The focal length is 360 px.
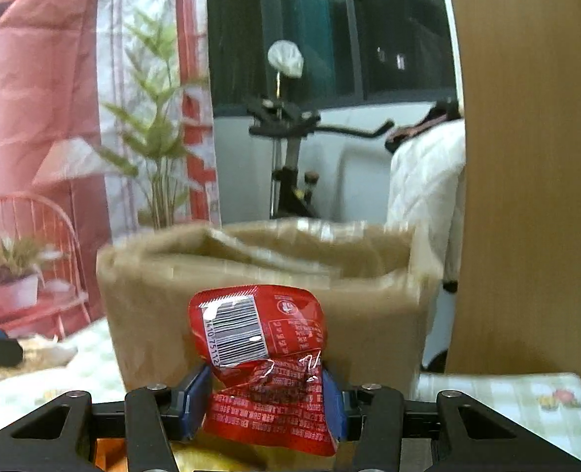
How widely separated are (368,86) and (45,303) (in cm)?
154.8

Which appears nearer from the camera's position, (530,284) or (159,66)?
(530,284)

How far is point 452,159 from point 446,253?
21.7cm

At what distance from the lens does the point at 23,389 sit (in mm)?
460

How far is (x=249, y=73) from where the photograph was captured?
1.869 meters

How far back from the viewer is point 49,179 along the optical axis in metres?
0.909

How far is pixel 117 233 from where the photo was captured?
108.8 centimetres

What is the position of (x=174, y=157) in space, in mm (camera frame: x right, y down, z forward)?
(-383, -271, 1182)

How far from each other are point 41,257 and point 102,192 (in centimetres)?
27.6

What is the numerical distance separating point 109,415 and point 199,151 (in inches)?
48.84

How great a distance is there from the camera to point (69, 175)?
0.952m

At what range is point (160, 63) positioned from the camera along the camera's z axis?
1085mm

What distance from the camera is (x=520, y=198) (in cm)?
50.7

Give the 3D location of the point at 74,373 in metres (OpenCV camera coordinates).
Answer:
(-0.373, 0.228, 0.524)

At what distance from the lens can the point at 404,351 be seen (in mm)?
225

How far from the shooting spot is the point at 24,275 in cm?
88.4

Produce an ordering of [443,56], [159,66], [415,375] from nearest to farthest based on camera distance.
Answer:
[415,375], [159,66], [443,56]

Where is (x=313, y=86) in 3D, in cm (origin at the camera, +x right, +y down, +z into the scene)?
(12.2, -75.4, 174.8)

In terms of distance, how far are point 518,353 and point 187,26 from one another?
4.388ft

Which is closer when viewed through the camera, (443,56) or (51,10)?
(51,10)

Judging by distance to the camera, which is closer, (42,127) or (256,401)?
(256,401)

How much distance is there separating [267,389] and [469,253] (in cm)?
56.9

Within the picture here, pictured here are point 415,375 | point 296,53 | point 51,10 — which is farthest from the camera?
point 296,53
